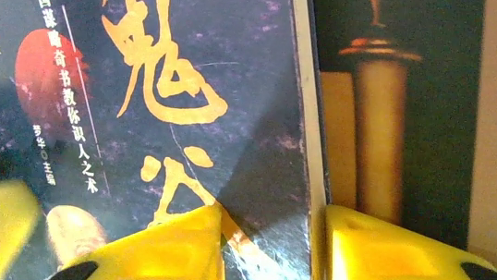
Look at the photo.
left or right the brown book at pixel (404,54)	right
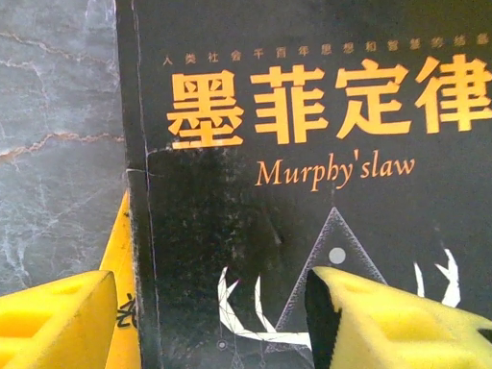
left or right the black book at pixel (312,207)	right
